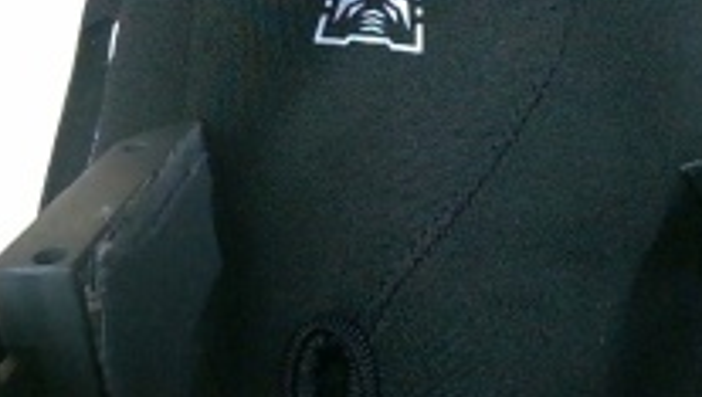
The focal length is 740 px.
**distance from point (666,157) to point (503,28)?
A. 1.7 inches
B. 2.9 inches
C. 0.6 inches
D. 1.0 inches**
D

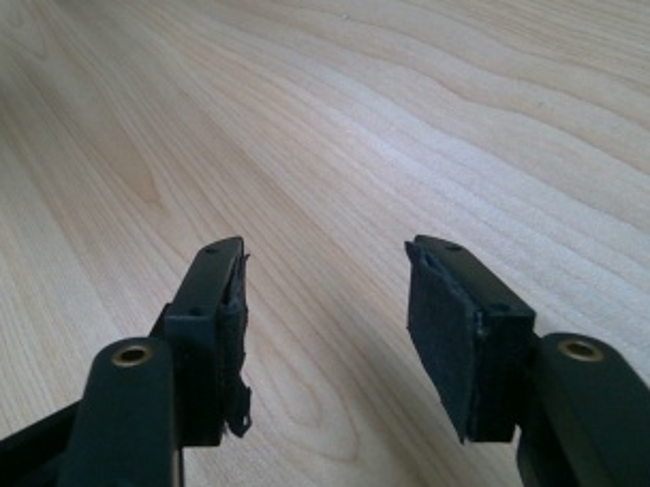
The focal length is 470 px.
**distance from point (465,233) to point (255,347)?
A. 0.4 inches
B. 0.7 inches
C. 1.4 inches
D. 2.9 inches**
D

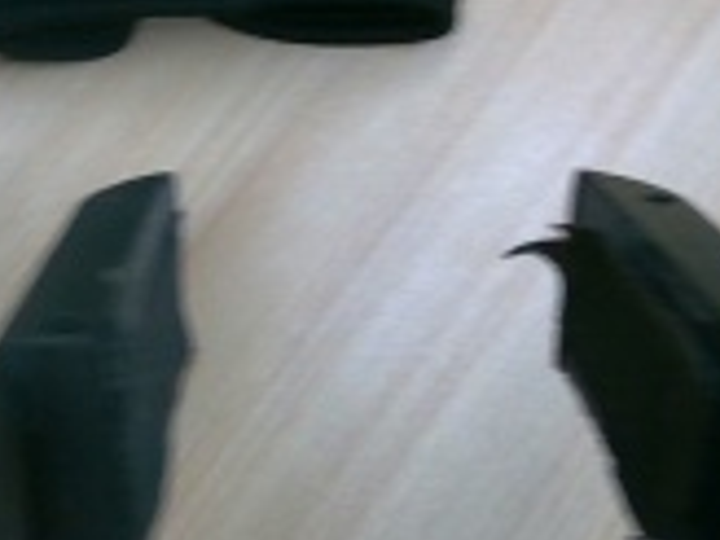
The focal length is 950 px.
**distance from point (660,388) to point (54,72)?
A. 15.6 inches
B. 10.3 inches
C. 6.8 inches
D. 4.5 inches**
D

